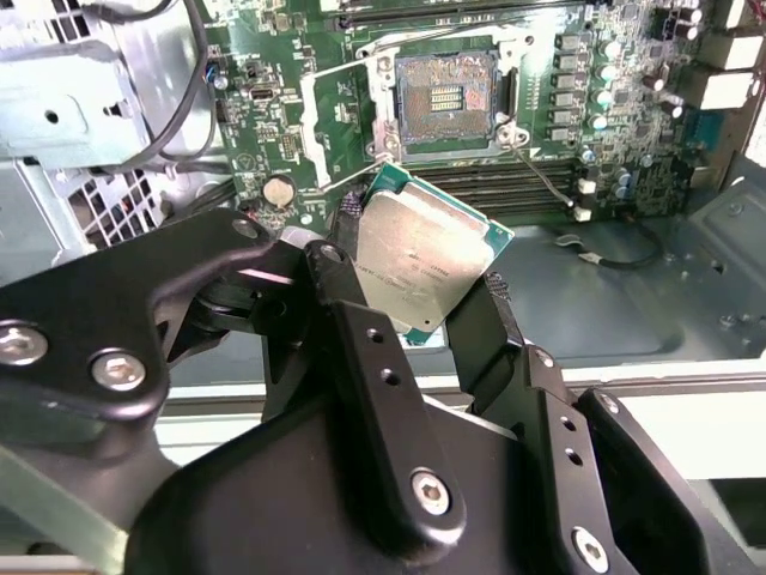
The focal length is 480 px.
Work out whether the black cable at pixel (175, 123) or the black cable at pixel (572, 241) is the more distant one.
black cable at pixel (572, 241)
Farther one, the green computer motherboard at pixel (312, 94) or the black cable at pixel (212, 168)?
black cable
